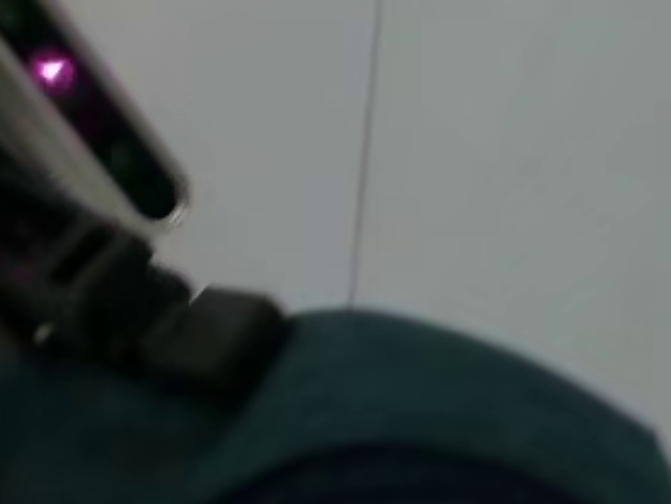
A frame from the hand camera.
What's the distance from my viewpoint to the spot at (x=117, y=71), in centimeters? 105.5cm, roughly.
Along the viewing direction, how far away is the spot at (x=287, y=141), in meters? It's 0.891m away.
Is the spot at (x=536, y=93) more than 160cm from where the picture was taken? no
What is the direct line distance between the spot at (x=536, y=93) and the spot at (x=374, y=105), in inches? Close to 5.0in.
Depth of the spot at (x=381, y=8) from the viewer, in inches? 33.1in, roughly.
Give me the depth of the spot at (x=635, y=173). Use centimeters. 67.5cm or so.
